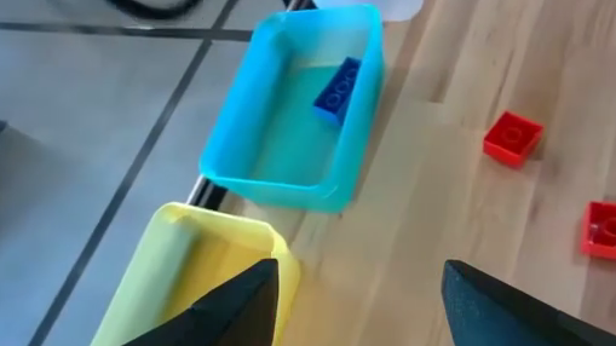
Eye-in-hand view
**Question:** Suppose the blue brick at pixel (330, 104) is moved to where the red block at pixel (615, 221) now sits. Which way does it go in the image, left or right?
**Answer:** right

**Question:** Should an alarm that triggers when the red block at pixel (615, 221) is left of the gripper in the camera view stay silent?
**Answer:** yes

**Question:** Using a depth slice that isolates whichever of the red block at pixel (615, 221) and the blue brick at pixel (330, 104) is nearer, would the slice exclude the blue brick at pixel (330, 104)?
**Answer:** yes

